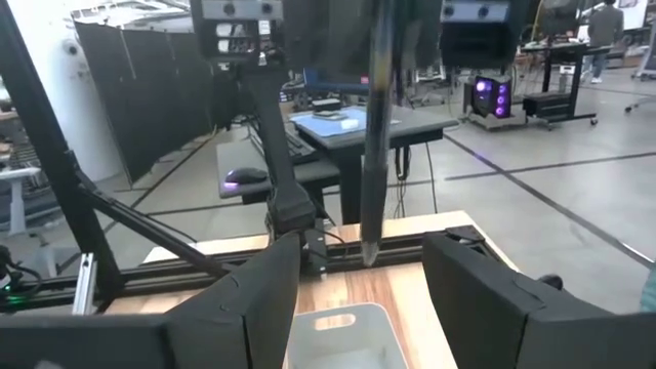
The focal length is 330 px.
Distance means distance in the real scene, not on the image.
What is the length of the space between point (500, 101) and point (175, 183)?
13.823 ft

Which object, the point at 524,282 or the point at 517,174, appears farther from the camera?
the point at 517,174

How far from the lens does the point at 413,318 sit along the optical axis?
0.524 meters

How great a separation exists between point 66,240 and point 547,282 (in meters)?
2.927

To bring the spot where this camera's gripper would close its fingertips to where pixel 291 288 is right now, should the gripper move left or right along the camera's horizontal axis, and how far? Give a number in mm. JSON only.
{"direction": "left", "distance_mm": 21}

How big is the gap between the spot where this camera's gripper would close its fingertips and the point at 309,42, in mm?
113

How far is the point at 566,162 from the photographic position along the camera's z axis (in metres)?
3.210

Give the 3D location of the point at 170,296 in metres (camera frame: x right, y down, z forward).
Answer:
(-0.301, 0.210, 0.630)

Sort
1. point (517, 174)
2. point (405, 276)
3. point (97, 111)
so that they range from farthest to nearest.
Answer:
1. point (97, 111)
2. point (517, 174)
3. point (405, 276)

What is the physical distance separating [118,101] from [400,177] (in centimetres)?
324.7

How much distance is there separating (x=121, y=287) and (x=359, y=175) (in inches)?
26.75

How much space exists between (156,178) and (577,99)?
5.804 meters

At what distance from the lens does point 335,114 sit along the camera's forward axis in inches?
52.62

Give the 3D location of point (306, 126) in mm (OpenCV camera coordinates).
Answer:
(-77, -214, 1186)

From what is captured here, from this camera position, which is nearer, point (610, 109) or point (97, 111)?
point (97, 111)

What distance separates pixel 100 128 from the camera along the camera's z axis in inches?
138.14

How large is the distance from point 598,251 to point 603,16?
12.070 feet

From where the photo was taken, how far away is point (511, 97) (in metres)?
4.524

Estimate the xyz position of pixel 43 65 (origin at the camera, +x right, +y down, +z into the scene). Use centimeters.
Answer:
(-264.6, -112.8, 305.9)

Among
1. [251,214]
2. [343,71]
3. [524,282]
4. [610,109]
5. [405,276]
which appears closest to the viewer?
[524,282]

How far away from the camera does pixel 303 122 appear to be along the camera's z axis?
1.263 metres

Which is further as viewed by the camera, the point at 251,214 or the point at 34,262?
the point at 251,214

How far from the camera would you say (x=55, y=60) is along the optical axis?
314.2 centimetres

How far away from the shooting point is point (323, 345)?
458mm

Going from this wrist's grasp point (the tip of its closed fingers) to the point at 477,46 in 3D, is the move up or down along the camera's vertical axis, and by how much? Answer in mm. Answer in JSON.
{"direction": "up", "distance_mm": 104}

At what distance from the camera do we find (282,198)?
1.940 ft

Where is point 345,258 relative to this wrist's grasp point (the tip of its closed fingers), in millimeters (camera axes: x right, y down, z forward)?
(24, 125, 554)
